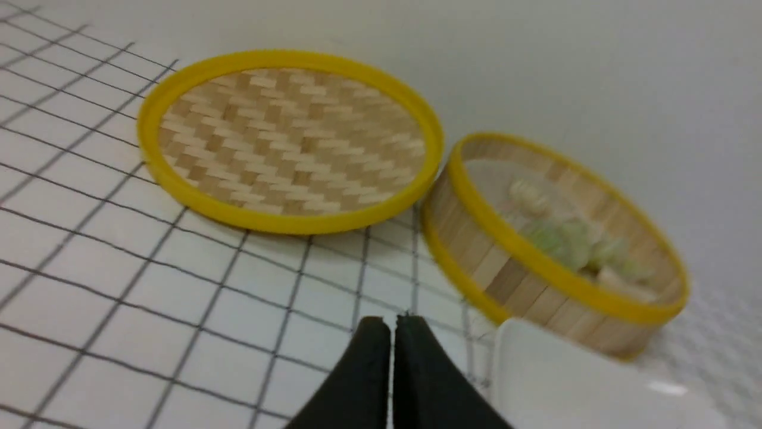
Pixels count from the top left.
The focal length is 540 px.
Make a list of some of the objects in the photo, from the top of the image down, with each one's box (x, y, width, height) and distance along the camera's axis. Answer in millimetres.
- yellow woven basket lid: [138, 51, 304, 183], 489 mm
- round bamboo steamer basket: [422, 133, 267, 226], 432 mm
- green vegetable: [521, 219, 70, 52], 498 mm
- green vegetable: [589, 237, 39, 33], 554 mm
- green vegetable: [613, 259, 42, 24], 539 mm
- white plastic container: [491, 319, 236, 110], 410 mm

